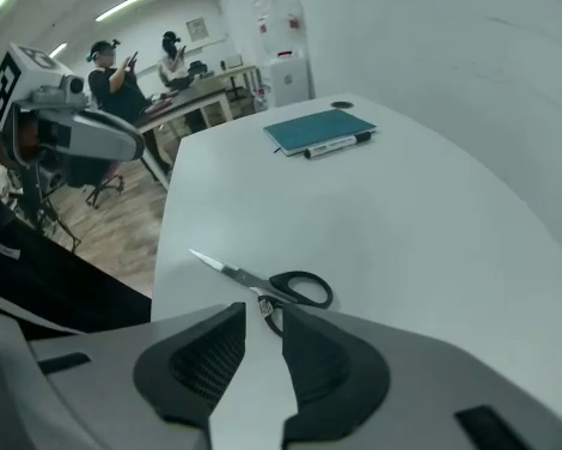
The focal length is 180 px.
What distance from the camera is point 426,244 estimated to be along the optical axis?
184 millimetres

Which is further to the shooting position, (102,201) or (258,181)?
(102,201)

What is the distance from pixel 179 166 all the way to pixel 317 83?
1204mm

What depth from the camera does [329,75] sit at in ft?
2.926

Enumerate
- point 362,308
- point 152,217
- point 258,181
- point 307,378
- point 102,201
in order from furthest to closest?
point 102,201
point 152,217
point 258,181
point 362,308
point 307,378

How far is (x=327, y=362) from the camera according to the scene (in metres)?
0.069

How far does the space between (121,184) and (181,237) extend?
2.826 m

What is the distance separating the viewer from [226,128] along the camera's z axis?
460mm

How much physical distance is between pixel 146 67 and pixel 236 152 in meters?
5.558

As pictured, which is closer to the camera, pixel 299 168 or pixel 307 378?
pixel 307 378

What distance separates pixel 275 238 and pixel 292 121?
0.328 meters

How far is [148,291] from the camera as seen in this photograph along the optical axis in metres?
1.065

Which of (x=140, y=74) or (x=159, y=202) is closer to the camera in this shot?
(x=159, y=202)

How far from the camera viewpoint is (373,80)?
621 mm

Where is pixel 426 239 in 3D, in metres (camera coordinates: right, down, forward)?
(0.173, 0.019, 0.188)

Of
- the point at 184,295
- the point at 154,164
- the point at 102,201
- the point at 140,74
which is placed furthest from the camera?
the point at 140,74

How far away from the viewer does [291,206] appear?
0.801 ft

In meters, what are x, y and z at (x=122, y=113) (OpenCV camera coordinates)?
(-1.367, -0.976, 1.064)

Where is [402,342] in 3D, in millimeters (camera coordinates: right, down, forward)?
(48, 45, 57)

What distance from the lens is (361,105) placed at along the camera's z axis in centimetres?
45.2

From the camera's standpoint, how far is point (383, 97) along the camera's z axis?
62.0cm

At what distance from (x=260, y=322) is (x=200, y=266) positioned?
0.319ft

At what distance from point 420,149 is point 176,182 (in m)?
0.491
